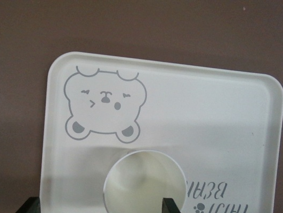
With the gripper as reference, the tray located at 198,118 sits to the right.
Seen from the wrist camera, the cup located at 143,193 is offset from the fingertips by 47 mm right.
Depth-wise, along the approach, the cup located at 143,193 lies in front of the fingers by 95 mm.
Ignoring sideways offset, the tray located at 198,118 is ahead of the fingertips along the gripper's axis by 115 mm.
Relative to where the jaws point in the wrist view, the tray located at 198,118 is 69 mm up.
